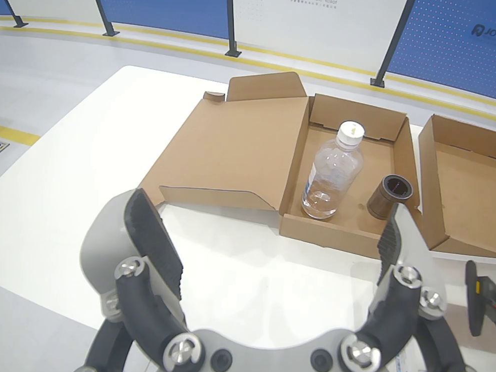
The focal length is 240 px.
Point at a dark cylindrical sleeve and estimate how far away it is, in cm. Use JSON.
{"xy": [391, 196], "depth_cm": 37.6}
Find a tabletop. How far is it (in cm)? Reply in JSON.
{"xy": [82, 168], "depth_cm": 45.9}
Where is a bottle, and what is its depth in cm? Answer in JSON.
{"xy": [334, 172], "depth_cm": 32.2}
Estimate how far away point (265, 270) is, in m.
0.367
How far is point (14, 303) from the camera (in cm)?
89.4
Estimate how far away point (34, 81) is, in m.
1.978
